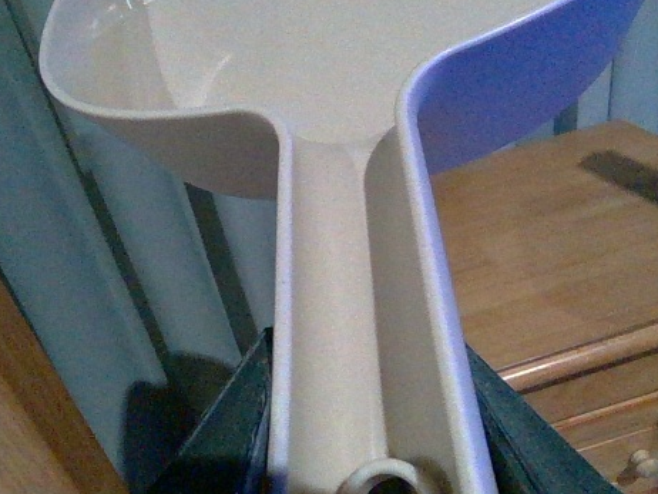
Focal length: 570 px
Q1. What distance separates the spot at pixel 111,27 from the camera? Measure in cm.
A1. 23.8 cm, roughly.

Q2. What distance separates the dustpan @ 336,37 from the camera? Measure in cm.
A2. 22.4 cm, roughly.

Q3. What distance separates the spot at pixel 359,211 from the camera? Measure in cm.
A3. 11.7 cm, roughly.

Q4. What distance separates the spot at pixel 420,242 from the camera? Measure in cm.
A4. 8.7 cm, roughly.

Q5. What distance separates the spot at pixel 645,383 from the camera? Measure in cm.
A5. 50.9 cm, roughly.

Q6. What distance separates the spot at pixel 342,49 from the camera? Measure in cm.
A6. 22.1 cm, roughly.

